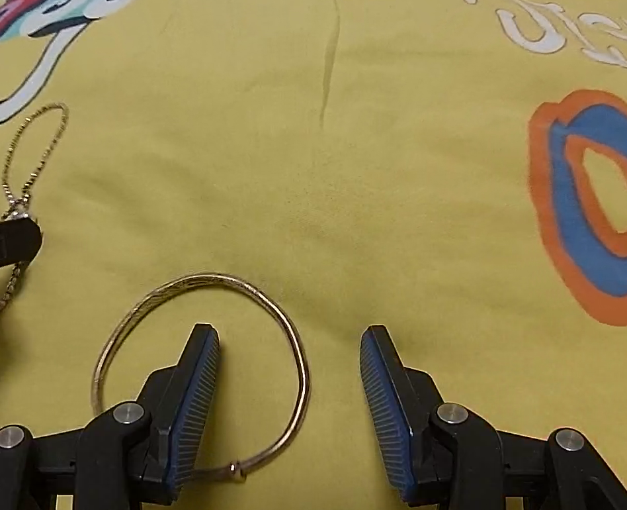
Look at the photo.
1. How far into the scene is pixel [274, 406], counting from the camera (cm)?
about 11.0cm
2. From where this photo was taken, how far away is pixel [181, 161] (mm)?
about 158mm
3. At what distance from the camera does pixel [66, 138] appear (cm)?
about 17.9cm
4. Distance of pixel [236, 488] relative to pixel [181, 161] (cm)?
about 12.4cm
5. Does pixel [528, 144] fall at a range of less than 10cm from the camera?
no
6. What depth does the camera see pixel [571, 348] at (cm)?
about 10.9cm
